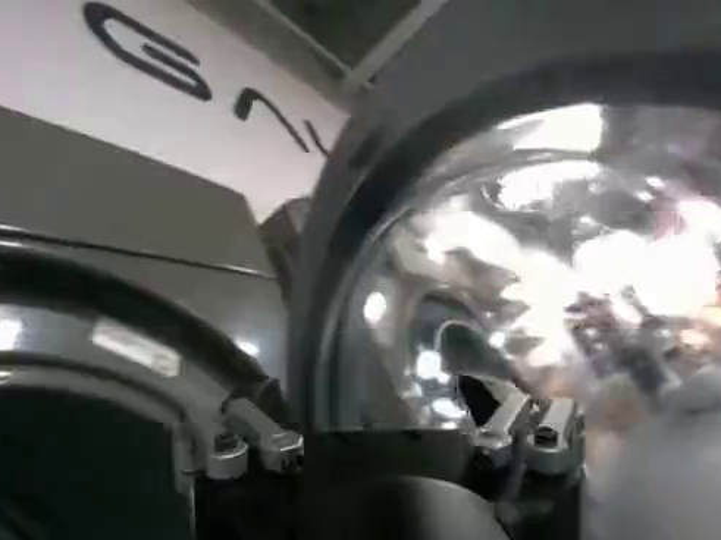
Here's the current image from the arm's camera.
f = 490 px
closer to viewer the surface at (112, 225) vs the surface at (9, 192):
surface at (9, 192)
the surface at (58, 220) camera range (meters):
0.398
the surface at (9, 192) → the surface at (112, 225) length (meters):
0.084
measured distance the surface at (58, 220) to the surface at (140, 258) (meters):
0.076
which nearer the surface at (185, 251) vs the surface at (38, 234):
surface at (38, 234)
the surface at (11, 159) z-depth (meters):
0.395
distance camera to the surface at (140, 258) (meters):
0.448
